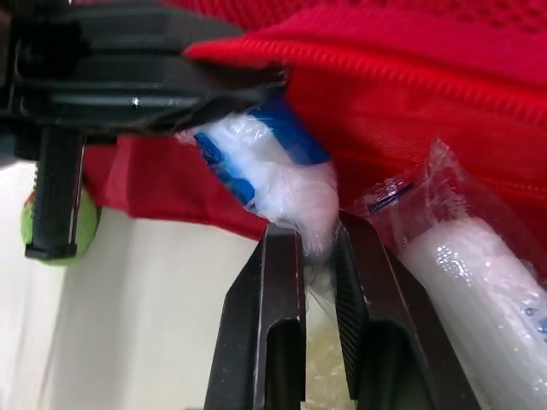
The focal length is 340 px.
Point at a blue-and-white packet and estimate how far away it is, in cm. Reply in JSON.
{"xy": [273, 175], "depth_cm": 8.0}
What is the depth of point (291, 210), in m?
0.08
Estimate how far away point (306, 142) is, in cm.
8.0
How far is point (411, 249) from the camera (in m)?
0.08
